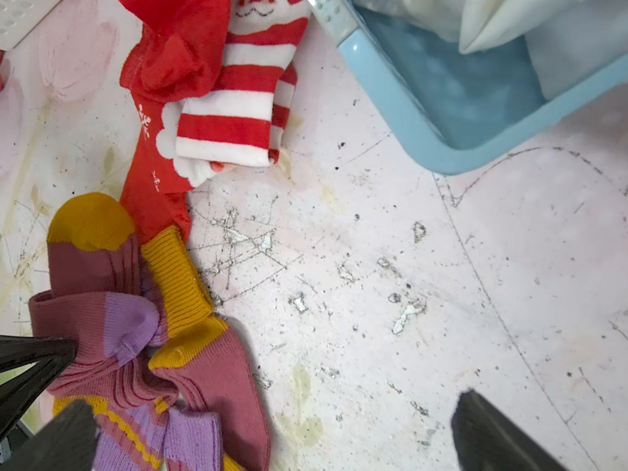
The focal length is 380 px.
With pixel x increasing to the right, is the blue basket located at (463,107)'s x-coordinate minus the image centre's x positive or negative?
Options: negative | positive
Answer: positive
To get rid of the sock located at (194,443) with a single half-width crop, which side should I cut away, right or left?
Options: right | left
Answer: left
